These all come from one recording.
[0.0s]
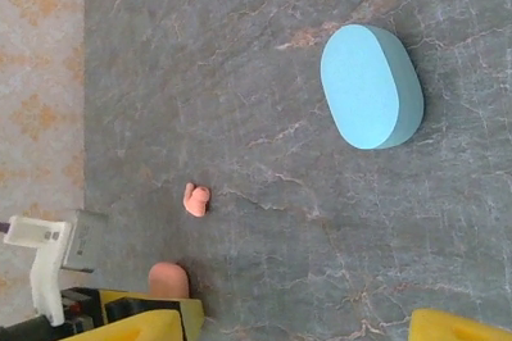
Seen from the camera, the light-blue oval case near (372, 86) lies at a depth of 0.223 m.
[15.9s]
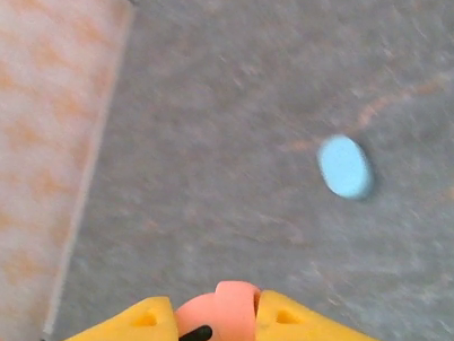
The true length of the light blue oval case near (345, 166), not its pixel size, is 0.066 m.
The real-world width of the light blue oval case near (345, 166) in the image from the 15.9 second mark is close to 0.045 m.
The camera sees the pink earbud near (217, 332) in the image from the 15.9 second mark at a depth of 0.087 m.
